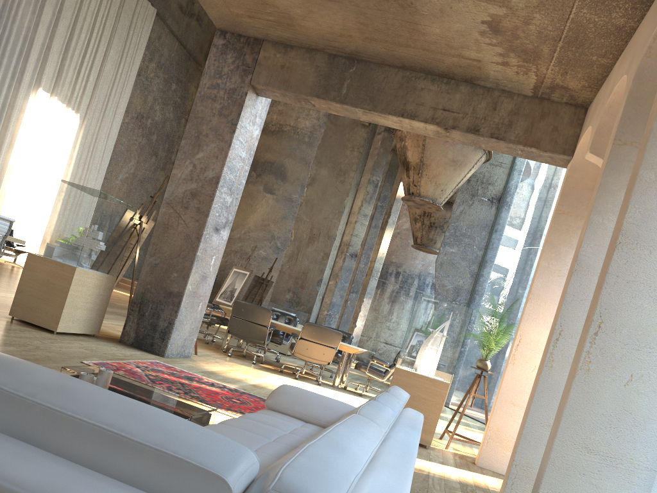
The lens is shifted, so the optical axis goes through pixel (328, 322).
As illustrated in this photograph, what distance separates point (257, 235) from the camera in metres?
20.6

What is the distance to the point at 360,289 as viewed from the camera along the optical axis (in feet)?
47.0

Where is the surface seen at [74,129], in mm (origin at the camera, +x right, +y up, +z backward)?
(-7117, 5391, -15774)

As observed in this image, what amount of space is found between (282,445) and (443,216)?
516 inches

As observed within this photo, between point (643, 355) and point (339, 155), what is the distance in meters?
11.4

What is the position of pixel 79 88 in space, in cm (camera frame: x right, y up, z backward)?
(-687, 646, -1554)

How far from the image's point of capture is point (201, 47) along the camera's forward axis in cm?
2095

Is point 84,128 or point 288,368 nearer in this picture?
point 288,368

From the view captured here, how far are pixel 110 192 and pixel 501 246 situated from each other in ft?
107

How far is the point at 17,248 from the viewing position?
49.6ft

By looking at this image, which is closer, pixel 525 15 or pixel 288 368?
pixel 525 15

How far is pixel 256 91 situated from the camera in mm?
6691

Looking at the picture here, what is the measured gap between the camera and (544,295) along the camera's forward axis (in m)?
5.82

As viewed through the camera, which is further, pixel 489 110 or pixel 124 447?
pixel 489 110

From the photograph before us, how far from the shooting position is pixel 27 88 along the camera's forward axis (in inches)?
548

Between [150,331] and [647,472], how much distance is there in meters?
5.26

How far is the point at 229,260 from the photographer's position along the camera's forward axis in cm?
2074

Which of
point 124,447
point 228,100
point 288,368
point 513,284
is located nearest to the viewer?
point 124,447

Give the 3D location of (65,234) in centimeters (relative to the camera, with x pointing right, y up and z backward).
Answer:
(-2091, 701, -4487)

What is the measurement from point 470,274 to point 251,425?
10239 millimetres

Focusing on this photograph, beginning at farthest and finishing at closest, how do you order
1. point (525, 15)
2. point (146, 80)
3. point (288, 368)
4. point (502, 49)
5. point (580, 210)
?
point (146, 80)
point (288, 368)
point (580, 210)
point (502, 49)
point (525, 15)

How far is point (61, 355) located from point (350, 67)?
4.28m

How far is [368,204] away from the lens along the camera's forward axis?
1245 cm
